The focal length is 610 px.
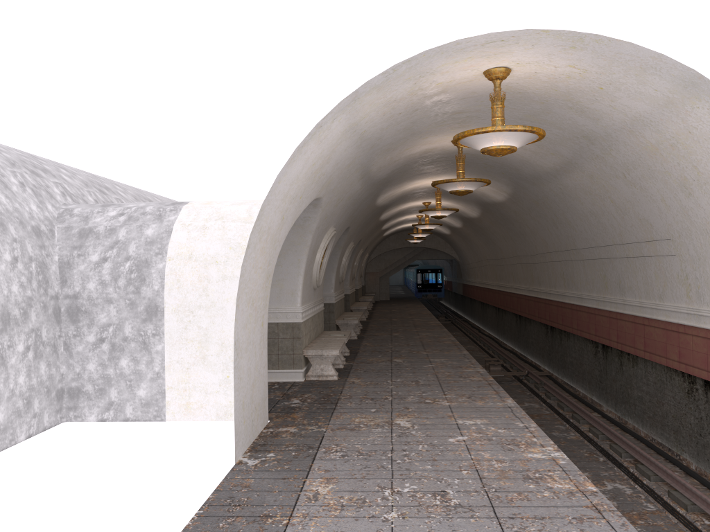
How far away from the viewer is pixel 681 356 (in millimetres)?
8740

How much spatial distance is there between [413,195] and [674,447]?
10.3 m

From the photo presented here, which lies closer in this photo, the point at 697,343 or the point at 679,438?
the point at 697,343

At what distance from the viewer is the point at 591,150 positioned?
8.89 m

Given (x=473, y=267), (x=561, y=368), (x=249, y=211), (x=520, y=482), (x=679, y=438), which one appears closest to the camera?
(x=520, y=482)

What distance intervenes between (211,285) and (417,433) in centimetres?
303

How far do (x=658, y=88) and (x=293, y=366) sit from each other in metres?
6.63

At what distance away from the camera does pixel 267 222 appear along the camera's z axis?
6.32m

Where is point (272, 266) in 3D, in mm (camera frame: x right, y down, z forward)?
(-985, 4, 7309)

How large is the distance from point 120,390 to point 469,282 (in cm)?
2615

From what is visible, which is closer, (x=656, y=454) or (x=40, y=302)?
(x=40, y=302)

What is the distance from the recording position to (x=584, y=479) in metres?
5.21

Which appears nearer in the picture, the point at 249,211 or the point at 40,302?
the point at 40,302

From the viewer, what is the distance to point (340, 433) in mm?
6843

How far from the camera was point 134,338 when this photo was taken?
24.8 ft

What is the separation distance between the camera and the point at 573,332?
45.7ft

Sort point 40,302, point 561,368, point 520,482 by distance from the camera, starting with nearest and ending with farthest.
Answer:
point 520,482
point 40,302
point 561,368

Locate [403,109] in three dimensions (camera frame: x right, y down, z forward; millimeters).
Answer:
(593, -1924, 7565)

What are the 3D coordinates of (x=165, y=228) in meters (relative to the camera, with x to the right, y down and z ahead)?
(-2.44, -0.49, 7.91)

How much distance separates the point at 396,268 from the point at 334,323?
69.4 ft

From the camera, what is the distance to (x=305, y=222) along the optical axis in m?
9.59

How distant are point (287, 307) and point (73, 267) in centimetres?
350

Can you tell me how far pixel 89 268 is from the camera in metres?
7.67
